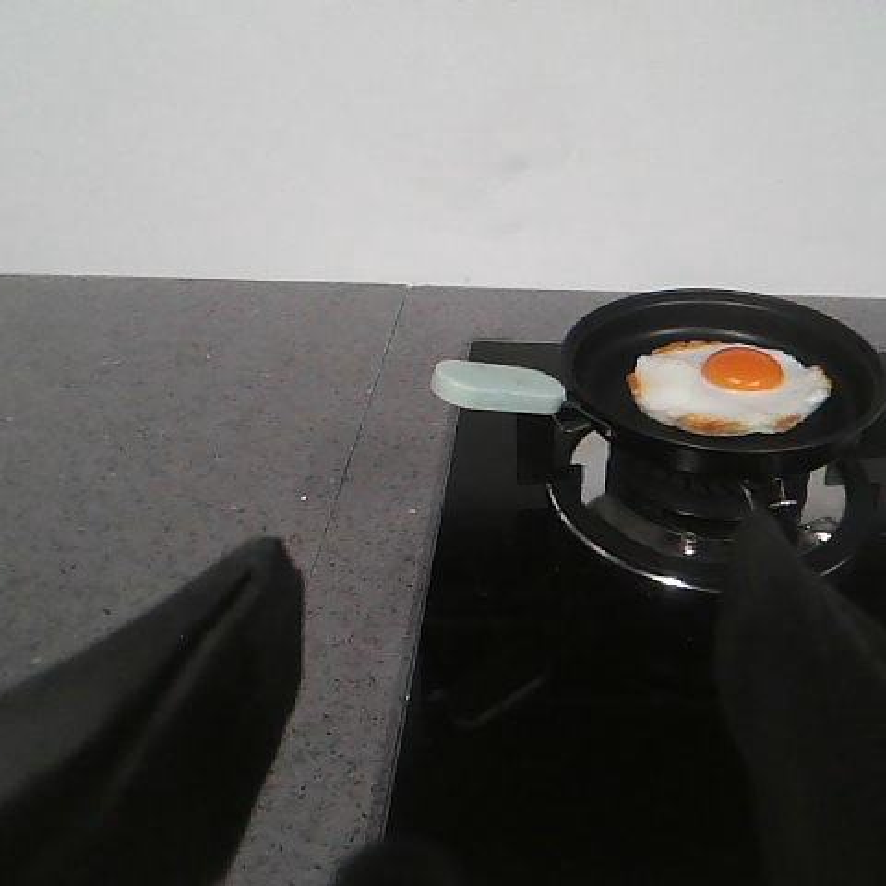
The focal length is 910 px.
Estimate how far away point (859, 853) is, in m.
0.086
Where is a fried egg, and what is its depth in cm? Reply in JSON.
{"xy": [718, 388], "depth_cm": 47.2}
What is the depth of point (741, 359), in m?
0.486
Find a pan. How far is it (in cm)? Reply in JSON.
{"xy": [624, 331], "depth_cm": 52.4}
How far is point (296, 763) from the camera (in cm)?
37.0
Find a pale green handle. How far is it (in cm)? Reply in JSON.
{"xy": [471, 386], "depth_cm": 39.0}
